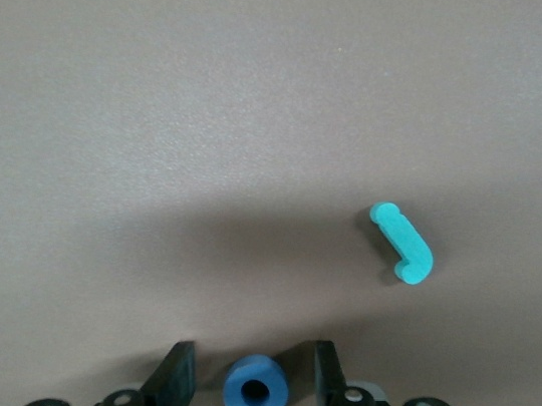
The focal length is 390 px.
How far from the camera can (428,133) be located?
155mm

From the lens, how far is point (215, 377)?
0.508 feet

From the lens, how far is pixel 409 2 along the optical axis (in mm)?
154

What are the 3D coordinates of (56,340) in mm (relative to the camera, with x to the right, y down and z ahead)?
(-85, 54, 152)

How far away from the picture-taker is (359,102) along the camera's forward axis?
15.4 cm

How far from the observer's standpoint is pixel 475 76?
15.5 cm

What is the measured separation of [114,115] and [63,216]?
0.04 metres

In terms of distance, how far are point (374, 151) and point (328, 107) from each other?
25 mm

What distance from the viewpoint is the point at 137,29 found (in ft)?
0.49

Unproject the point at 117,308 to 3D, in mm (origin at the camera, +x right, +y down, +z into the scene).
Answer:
(-60, 42, 152)

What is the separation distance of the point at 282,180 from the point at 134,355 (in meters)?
0.09

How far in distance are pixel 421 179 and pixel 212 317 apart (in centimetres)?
10.0

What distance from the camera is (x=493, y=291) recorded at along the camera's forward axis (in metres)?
0.16

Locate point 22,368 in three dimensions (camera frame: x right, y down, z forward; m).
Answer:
(-0.098, 0.065, 0.152)

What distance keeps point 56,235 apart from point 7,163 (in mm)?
33

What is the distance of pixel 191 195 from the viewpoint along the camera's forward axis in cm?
15.2

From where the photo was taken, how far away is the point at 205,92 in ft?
0.50

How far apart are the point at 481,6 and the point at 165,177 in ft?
0.47
